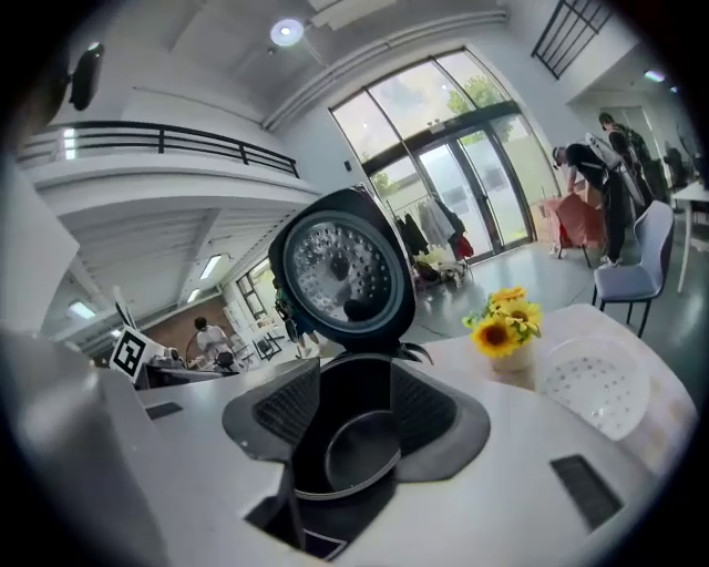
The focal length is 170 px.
[request] Tell me how far into the scene the spot at pixel (462,157) sits, measured from the camera. Use metres.
[reply] 2.27 meters
[request] What's the depth of the spot at pixel (432,243) in this frame in metres?
[reply] 2.55 meters
[request] Calculate the distance from the spot at pixel (432,243) to the spot at pixel (438,188). Use metres.
[reply] 1.07 meters
[request] Depth estimate for the spot at pixel (476,166), please. Use metres.
[reply] 2.23 meters
[request] Camera distance of the spot at pixel (438,188) in metres?
[reply] 2.61 meters
